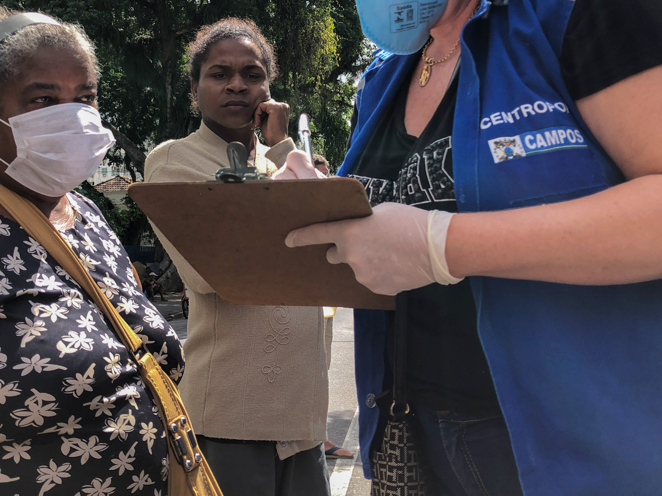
> Depth comparison between the white surgical mask @ (56, 147) and the white latex glove @ (386, 246): which is farther? Reply in plain English.
Given the white surgical mask @ (56, 147) and the white latex glove @ (386, 246), the farther one from the lens is the white surgical mask.
> The wooden clipboard @ (259, 237) — depth, in centimetres? Reply in plain English.
Judging by eye, the wooden clipboard @ (259, 237) is 81.3 cm from the camera.
